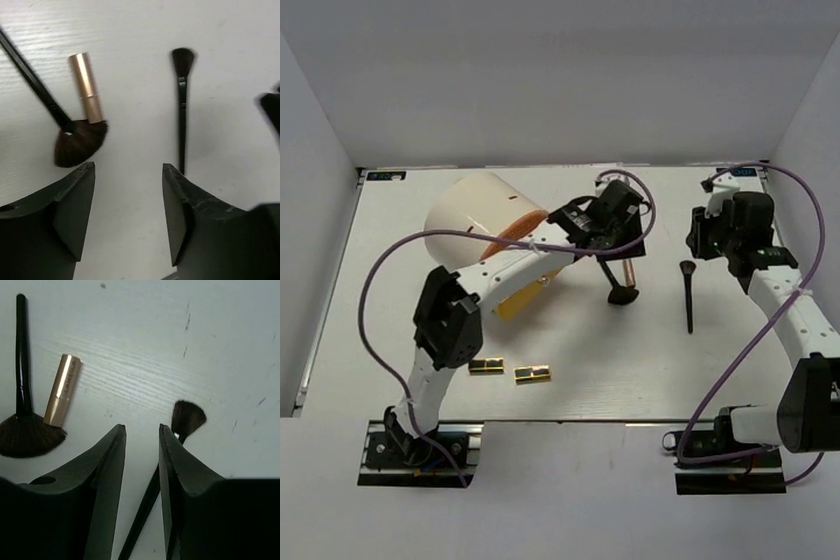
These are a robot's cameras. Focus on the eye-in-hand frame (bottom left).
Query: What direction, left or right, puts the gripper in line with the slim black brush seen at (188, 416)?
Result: right
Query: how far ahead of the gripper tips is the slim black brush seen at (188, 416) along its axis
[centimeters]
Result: 9.9 cm
